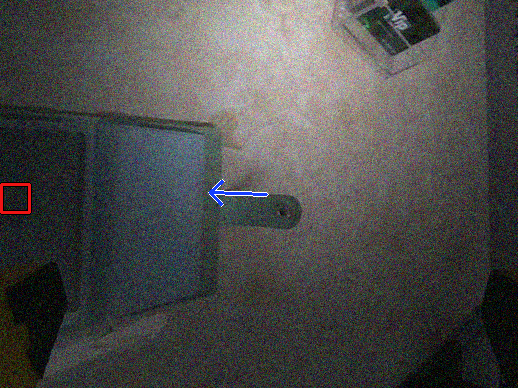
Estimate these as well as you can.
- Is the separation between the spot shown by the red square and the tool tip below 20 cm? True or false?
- True
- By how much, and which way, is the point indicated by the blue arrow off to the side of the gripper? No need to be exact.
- Left: 4 cm
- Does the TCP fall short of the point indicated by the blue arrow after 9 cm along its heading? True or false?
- True
